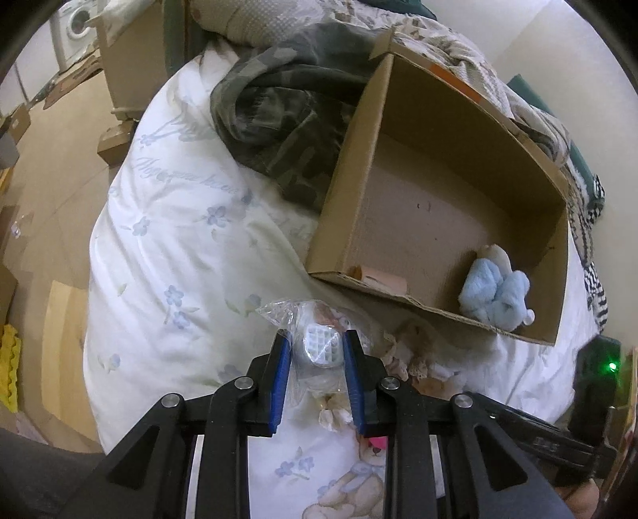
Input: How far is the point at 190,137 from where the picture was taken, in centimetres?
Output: 20.9cm
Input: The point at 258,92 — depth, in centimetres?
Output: 19.6cm
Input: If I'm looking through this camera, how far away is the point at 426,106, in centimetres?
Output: 17.3cm
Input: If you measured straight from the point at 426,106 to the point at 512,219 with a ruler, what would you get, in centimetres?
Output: 22.9cm
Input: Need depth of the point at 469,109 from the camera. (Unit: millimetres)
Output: 152mm
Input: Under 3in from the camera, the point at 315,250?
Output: no
